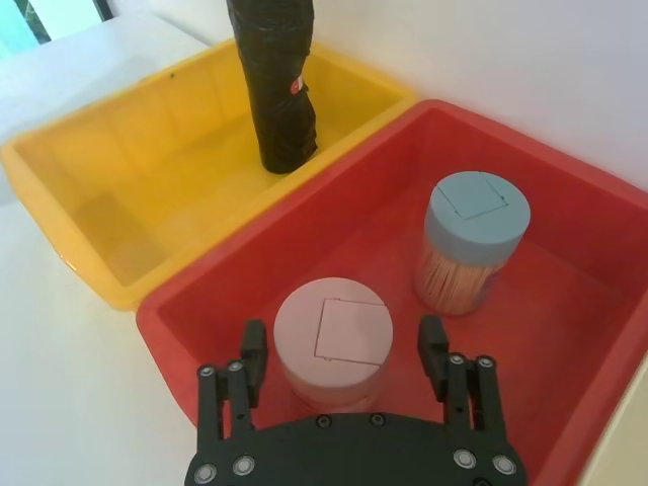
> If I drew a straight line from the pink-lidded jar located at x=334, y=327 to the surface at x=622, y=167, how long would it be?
Approximately 20.0 cm.
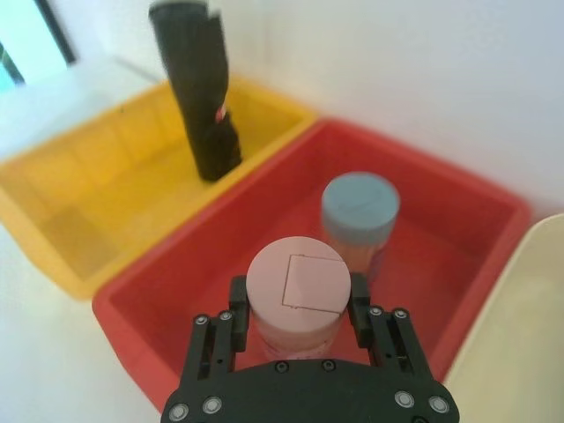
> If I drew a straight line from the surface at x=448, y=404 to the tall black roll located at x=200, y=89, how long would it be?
Approximately 26.1 cm.
